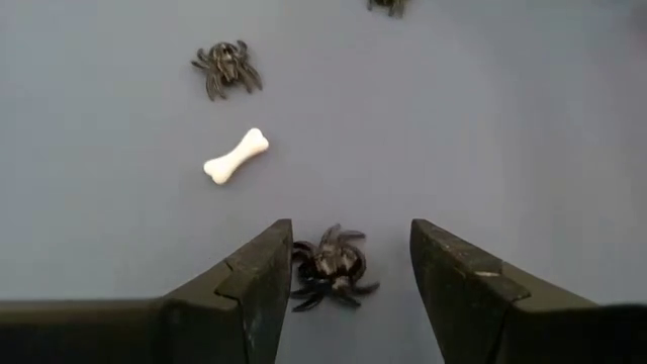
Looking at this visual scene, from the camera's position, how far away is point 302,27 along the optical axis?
0.512ft

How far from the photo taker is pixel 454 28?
16.3cm

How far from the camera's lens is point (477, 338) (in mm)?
72

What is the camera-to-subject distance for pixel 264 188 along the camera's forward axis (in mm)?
121

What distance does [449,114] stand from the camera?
0.141m

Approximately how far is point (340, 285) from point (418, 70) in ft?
0.335

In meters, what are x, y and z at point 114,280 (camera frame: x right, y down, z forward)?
(-0.067, 0.032, 0.105)

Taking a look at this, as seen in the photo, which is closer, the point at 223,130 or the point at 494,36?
the point at 223,130

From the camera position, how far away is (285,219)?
0.352 feet

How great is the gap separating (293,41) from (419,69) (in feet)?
0.194

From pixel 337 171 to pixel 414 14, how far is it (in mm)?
98

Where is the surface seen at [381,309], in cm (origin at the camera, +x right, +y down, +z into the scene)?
(1.9, 4.2, 10.7)

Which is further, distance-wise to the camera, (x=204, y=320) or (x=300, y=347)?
(x=300, y=347)

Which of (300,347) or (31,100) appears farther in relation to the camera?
(31,100)

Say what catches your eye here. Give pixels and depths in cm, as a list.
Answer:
- small black plastic spider (332, 268): 11.0 cm
- white plastic bone (236, 157): 12.2 cm

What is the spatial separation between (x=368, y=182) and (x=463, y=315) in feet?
0.196

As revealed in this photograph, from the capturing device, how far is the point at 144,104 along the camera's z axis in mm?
133

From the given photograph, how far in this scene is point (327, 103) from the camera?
0.456 ft
